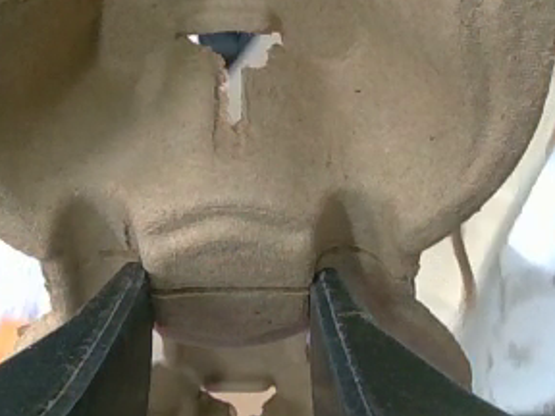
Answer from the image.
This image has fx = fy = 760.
estimated depth of the spot at column 328, row 368: 105 mm
farther item, the spot at column 403, row 155 vs the spot at column 459, row 35: The spot at column 403, row 155
Euclidean the spot at column 149, row 274–the spot at column 403, row 155: 52 mm
lens-to-spot at column 149, row 274 distance: 140 mm
the spot at column 361, row 182 camera depth: 143 mm
real distance the spot at column 116, row 162 to the spot at column 388, row 257: 54 mm
